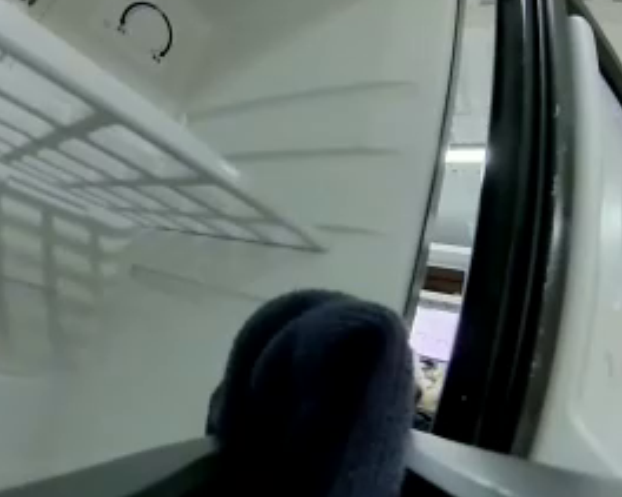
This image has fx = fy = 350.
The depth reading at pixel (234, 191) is four inches.
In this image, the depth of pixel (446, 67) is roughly seven inches.
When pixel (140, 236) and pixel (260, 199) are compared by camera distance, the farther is pixel (140, 236).
